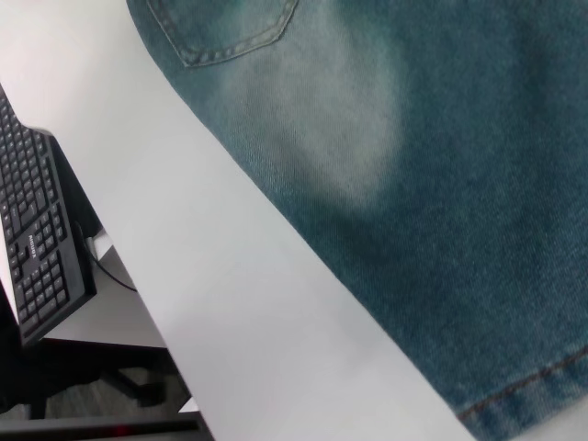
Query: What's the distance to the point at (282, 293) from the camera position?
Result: About 0.276 metres.
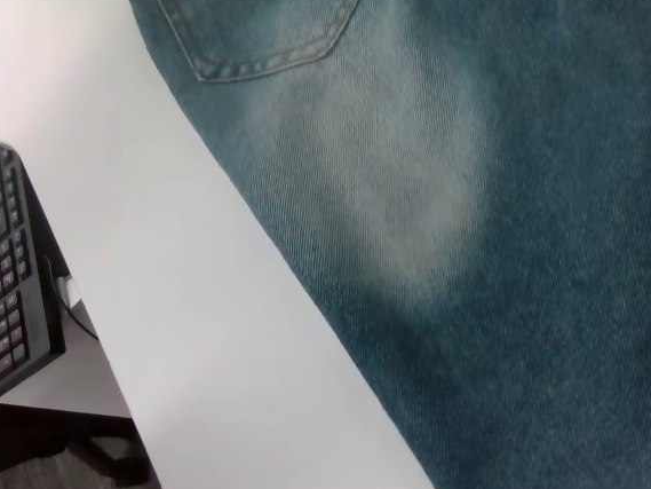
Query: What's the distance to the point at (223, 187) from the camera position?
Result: About 0.314 metres.
